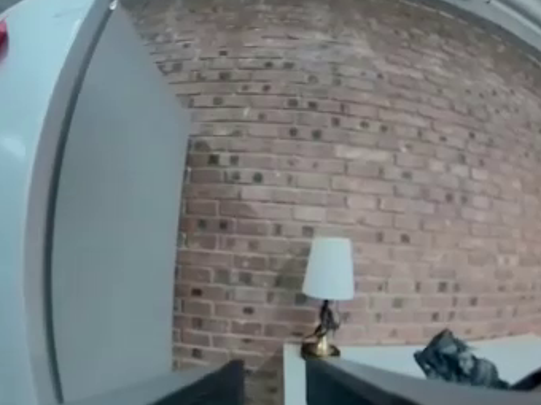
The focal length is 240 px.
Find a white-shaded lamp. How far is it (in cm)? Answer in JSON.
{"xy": [330, 261], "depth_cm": 66.5}
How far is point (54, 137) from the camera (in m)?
0.241
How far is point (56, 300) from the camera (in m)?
0.271
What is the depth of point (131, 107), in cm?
40.6
